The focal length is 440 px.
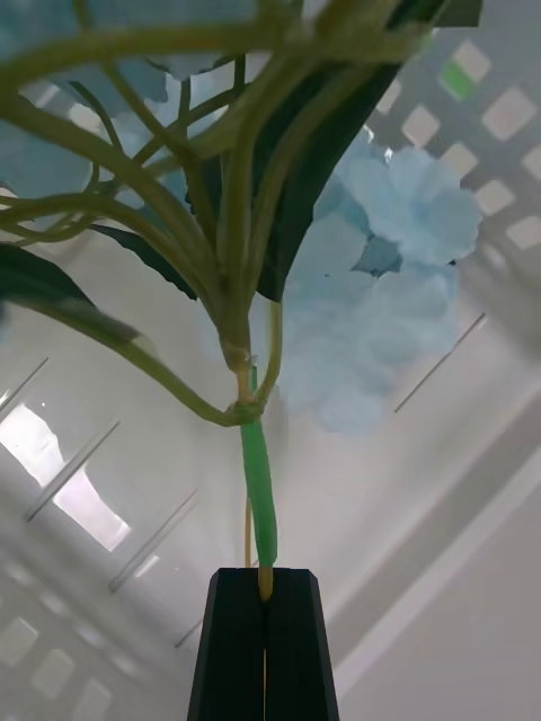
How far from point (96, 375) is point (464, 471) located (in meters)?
0.21

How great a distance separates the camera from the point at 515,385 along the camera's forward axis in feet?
0.81

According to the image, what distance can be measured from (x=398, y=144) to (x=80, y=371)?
206 millimetres

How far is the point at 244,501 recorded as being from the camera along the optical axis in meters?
0.24

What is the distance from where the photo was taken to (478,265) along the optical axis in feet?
0.80

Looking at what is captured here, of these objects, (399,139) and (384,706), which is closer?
(399,139)

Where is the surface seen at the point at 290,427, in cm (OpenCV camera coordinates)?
(1.2, 3.7, 24.3)

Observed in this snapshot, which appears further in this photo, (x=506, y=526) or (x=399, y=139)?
(x=506, y=526)

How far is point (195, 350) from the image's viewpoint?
0.788 ft

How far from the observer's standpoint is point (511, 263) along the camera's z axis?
0.786 feet

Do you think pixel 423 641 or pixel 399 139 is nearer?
pixel 399 139

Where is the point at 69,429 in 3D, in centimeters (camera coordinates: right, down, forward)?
(-10.8, 3.8, 23.9)

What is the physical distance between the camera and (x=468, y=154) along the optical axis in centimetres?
20.8

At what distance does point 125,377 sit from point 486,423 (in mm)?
201

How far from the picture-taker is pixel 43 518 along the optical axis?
241mm

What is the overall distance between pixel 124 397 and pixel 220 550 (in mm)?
100

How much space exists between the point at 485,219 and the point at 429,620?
22.9 centimetres

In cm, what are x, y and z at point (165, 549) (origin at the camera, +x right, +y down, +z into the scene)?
(-5.7, 10.4, 24.3)

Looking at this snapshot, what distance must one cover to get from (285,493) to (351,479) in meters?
0.04

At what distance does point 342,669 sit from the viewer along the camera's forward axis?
8.88 inches

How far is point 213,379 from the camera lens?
24.1cm
